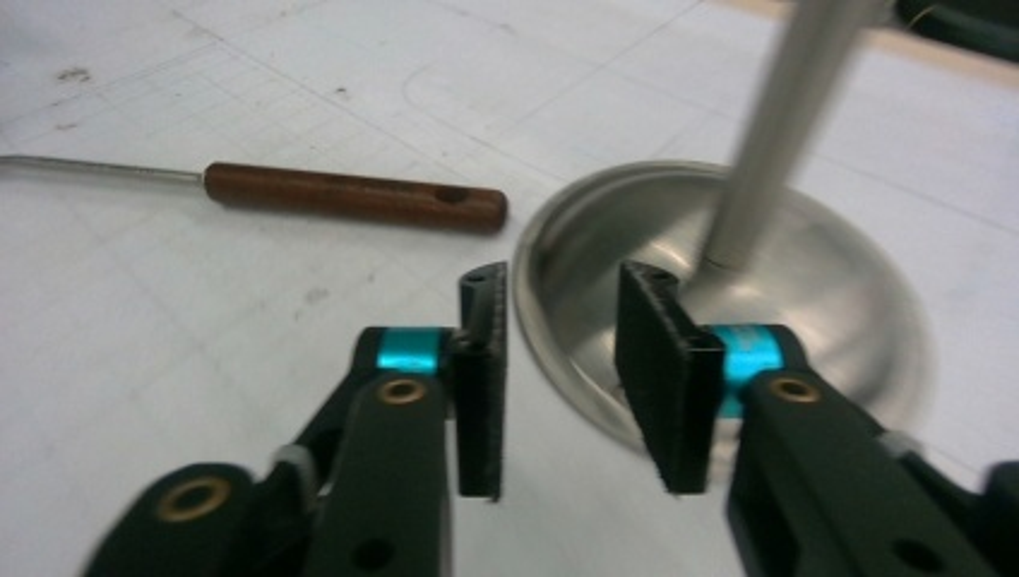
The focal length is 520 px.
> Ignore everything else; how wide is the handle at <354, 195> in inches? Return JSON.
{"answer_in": 0.6}
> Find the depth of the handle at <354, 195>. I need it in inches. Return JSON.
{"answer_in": 8.2}
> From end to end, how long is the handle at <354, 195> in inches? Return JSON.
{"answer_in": 4.9}
